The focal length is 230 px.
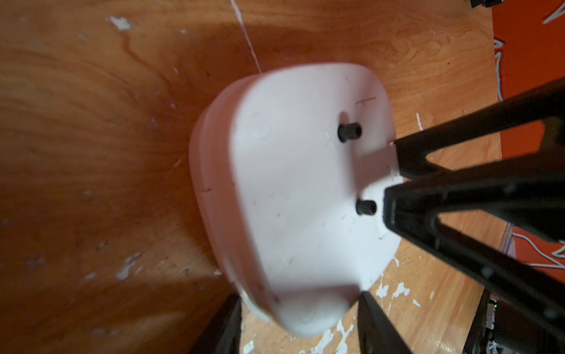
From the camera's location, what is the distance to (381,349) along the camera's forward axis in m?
0.07

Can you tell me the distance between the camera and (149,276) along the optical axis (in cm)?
8.3

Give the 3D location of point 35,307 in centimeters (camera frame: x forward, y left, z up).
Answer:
(6.7, 6.7, -3.3)

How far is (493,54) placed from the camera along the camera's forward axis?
395 millimetres

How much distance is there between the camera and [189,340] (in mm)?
90

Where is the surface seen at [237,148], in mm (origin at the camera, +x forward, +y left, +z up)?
(64, 12, 7)

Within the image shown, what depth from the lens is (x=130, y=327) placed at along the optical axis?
8.0 cm

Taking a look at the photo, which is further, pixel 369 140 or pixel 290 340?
pixel 290 340

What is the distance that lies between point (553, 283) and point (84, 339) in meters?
0.16

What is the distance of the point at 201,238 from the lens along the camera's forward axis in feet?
0.30

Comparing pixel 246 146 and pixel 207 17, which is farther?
pixel 207 17

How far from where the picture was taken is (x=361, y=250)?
3.61 inches

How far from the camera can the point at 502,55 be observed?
45.2 centimetres

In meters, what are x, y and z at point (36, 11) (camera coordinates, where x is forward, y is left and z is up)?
(0.066, 0.067, 0.042)

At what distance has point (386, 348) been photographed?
0.07 m

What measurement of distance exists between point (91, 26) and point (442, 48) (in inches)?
12.10

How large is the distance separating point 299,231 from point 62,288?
0.07 metres

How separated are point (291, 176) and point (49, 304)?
7.6 cm

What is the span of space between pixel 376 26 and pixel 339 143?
133 mm

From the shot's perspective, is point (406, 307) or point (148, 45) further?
point (406, 307)

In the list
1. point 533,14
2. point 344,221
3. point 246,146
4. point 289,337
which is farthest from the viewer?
point 533,14

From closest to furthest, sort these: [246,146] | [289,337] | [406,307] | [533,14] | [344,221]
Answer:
[246,146]
[344,221]
[289,337]
[406,307]
[533,14]

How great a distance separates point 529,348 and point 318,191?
494 millimetres
